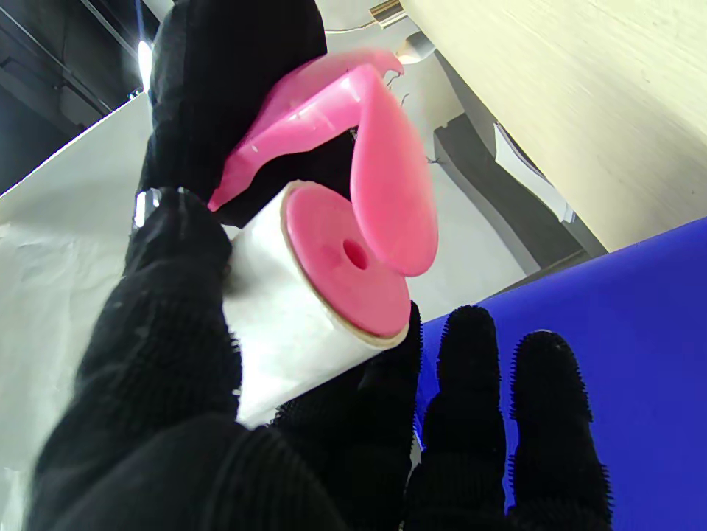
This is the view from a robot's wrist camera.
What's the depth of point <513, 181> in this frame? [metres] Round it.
0.68 metres
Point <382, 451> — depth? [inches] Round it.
5 inches
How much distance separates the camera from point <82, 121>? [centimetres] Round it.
390 centimetres
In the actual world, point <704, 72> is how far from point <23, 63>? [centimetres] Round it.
474 centimetres
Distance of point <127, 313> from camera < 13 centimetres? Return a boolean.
true
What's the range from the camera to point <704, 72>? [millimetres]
242 millimetres
